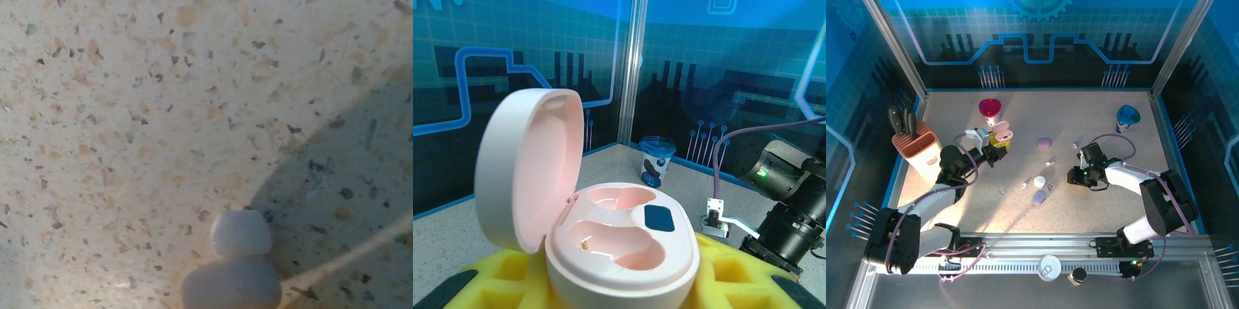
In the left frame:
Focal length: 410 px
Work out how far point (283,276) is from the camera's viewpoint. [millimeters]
Around 86 millimeters.
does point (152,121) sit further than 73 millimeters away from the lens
Yes.
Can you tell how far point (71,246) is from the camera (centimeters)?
Around 11 centimeters.
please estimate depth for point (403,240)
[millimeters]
Around 78 millimeters.
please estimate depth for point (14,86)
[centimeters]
Around 11 centimeters.
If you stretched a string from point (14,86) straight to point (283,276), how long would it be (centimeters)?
Around 8 centimeters.
